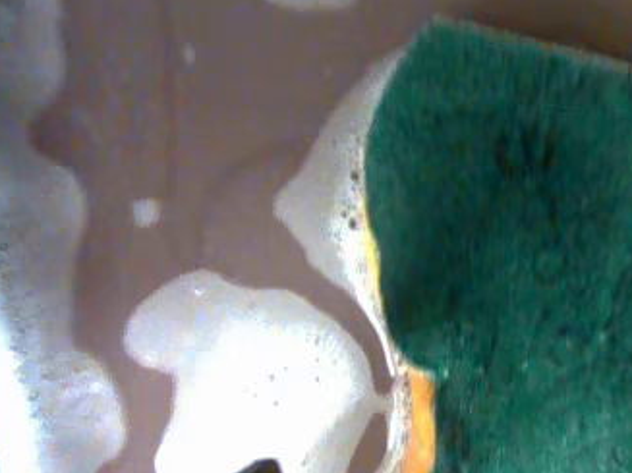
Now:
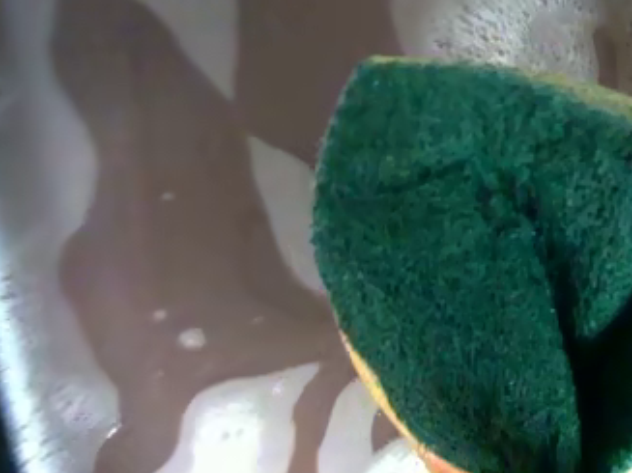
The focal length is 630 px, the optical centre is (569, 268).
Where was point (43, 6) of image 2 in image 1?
out of view
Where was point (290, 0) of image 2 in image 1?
out of view
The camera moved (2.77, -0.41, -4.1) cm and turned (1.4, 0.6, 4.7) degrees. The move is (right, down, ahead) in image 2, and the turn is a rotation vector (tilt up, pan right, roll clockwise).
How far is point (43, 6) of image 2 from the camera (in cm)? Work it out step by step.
Same point in image 1: out of view, so can't triangulate
Estimated depth: about 14.5 cm
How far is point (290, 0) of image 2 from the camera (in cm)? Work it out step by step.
Same point in image 1: out of view, so can't triangulate
Estimated depth: about 14.9 cm
